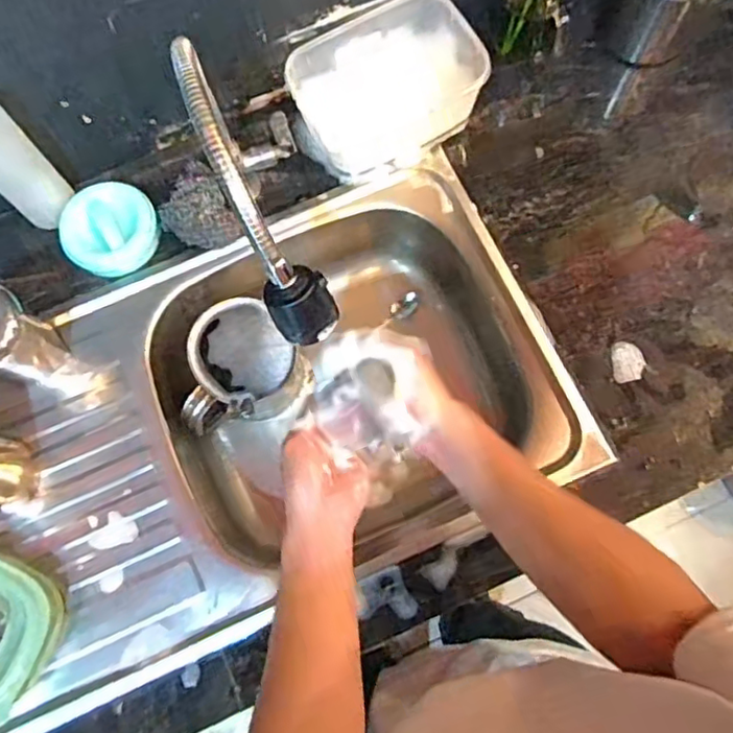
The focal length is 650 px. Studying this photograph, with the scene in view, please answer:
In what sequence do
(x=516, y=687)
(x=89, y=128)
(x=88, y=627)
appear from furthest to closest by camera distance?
1. (x=89, y=128)
2. (x=88, y=627)
3. (x=516, y=687)

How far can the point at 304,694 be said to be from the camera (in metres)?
0.44

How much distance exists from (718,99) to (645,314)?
0.30 metres

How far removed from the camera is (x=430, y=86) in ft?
2.43

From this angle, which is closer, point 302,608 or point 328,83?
point 302,608

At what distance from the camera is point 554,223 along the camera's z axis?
2.372 feet

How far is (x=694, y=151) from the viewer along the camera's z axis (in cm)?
73.2

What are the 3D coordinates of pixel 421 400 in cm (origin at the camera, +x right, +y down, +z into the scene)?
(4.6, 2.8, 53.6)

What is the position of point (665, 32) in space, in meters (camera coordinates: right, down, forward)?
(0.353, -0.393, 0.762)

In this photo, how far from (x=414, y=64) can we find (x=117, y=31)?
0.32 m

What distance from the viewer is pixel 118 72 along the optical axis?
65.2 centimetres

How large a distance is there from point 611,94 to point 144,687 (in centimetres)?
86.4

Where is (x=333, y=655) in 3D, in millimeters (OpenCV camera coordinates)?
(-24, 207, 463)

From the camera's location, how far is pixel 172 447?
671mm

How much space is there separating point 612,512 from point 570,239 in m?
0.29

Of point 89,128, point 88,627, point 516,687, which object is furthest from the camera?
point 89,128

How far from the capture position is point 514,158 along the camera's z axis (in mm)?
748

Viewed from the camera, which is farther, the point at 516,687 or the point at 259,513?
the point at 259,513

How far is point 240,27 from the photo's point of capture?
0.67m

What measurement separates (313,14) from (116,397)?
0.48 metres

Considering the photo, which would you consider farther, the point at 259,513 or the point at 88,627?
the point at 259,513

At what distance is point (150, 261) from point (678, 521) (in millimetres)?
1364

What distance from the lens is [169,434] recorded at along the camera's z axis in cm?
67.9
